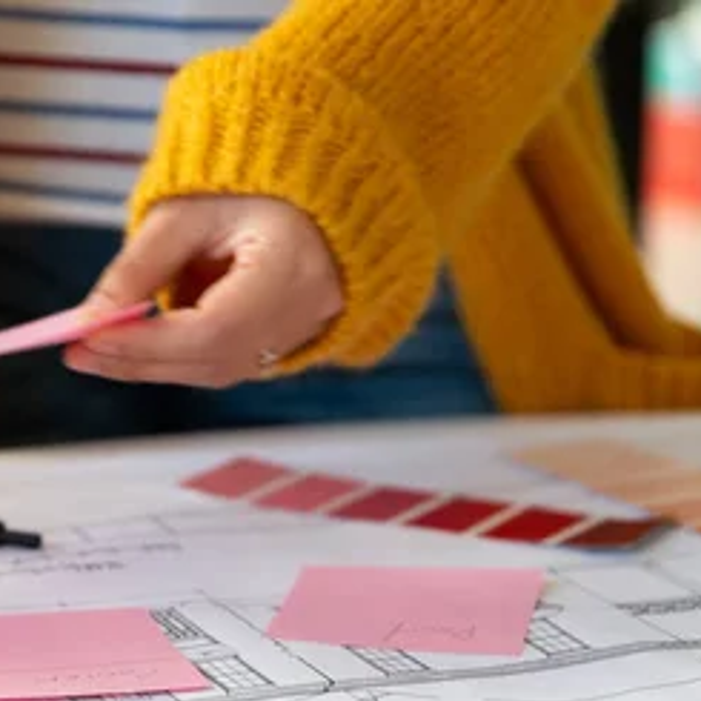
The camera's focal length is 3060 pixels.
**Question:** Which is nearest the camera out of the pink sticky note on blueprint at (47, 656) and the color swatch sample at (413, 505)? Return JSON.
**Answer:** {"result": "pink sticky note on blueprint"}

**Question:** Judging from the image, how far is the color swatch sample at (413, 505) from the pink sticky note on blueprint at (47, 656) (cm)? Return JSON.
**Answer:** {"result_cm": 18.2}

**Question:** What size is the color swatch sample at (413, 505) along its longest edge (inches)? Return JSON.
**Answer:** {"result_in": 5.7}

